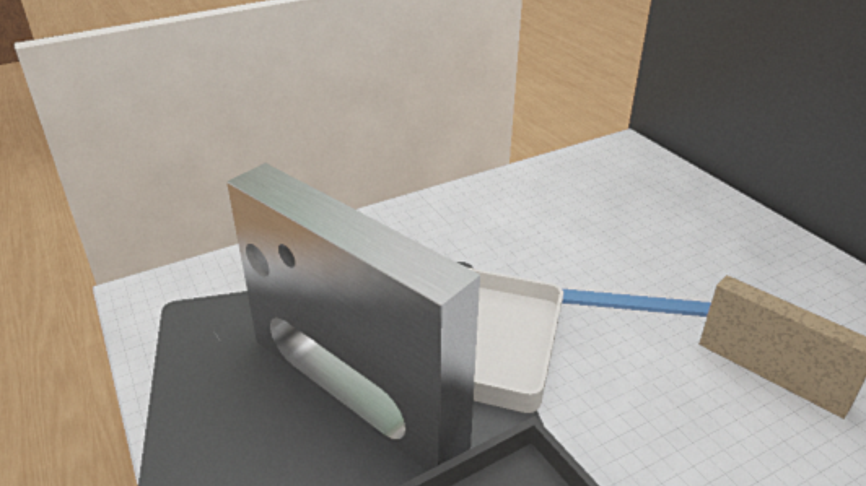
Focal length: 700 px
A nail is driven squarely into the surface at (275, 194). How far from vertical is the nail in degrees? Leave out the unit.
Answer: 0
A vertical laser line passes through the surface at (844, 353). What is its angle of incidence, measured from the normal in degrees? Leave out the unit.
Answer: 89
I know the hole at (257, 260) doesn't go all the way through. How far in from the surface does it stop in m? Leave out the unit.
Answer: 0.006
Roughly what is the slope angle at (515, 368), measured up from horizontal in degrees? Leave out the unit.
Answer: 0
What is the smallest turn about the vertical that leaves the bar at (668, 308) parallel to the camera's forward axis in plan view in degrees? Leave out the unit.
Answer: 83
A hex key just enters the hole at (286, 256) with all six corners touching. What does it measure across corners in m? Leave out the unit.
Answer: 0.019
